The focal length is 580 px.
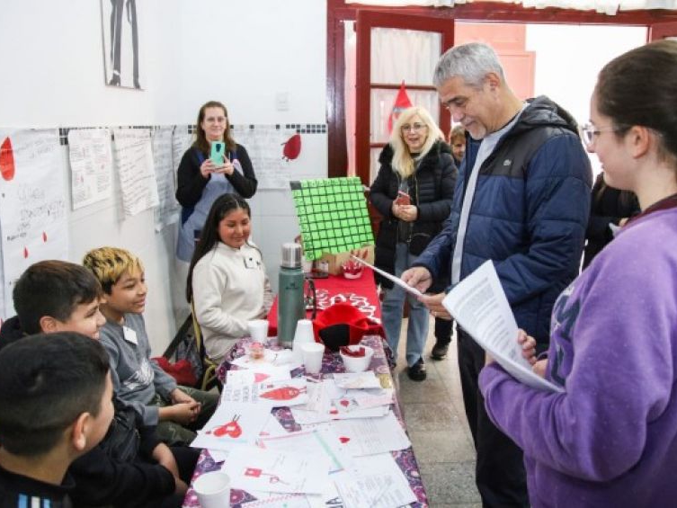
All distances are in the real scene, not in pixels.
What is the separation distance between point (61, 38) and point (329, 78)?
7.72 feet

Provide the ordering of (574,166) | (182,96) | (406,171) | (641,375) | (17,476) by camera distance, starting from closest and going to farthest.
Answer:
(641,375) < (17,476) < (574,166) < (406,171) < (182,96)

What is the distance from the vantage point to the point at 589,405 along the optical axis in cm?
83

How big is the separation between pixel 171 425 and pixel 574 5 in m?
4.08

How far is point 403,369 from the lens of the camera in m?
3.65

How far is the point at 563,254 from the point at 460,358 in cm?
60

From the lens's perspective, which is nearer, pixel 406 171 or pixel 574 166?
pixel 574 166

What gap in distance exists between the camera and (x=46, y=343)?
3.60 ft

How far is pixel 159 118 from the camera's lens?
367 centimetres

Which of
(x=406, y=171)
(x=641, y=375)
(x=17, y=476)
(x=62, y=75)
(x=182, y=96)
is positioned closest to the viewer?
(x=641, y=375)

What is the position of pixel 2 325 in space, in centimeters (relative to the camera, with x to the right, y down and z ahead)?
(-91, 20, 157)

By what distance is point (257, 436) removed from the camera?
4.73 ft

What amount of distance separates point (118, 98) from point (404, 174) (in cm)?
161

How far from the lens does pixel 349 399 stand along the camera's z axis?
63.9 inches

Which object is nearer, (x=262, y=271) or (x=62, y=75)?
(x=62, y=75)

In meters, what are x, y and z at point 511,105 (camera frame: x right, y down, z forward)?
(0.53, -0.46, 1.77)

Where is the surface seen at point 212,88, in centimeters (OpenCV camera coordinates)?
(-93, -122, 427)

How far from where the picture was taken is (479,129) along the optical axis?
5.97ft

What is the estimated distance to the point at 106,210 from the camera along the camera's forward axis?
2.69 m

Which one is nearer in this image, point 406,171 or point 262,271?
point 262,271

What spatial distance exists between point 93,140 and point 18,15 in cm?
69

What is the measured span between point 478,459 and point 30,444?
138 cm

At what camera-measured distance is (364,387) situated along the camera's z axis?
5.49 feet
